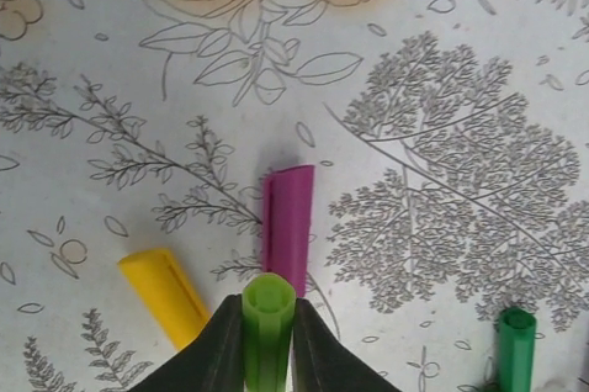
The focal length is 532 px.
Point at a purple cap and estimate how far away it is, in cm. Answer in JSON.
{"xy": [288, 229], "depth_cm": 15.7}
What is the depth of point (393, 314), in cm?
18.5
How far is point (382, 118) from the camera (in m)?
0.164
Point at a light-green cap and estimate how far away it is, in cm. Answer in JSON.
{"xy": [269, 343], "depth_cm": 12.7}
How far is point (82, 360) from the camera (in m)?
0.163
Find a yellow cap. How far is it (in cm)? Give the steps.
Pixel: (165, 297)
Edge pixels: (147, 307), (189, 278)
Size in the image = √((189 - 147)² + (307 - 278)²) = 51 px
Real size ≈ 1.5 cm
Depth = focal length · real size / size in the image = 532 · 1.5 / 51 = 15.6 cm
